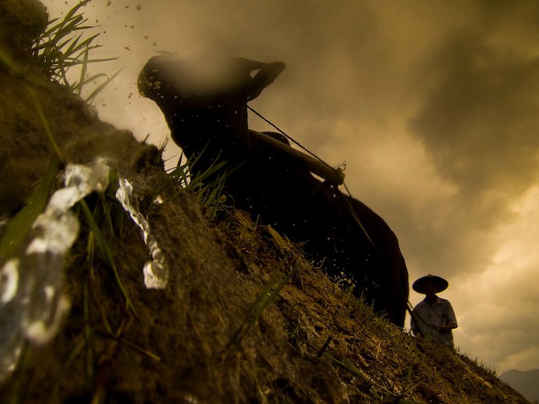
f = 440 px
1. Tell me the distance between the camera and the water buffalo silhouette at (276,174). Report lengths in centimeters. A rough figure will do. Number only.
284
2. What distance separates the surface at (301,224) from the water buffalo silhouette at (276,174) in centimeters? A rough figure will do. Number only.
39
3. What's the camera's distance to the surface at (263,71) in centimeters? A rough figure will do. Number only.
252
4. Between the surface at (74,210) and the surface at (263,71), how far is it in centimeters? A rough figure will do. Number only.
177
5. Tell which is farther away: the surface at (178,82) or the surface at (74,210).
surface at (178,82)
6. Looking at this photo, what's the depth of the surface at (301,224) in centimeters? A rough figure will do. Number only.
295
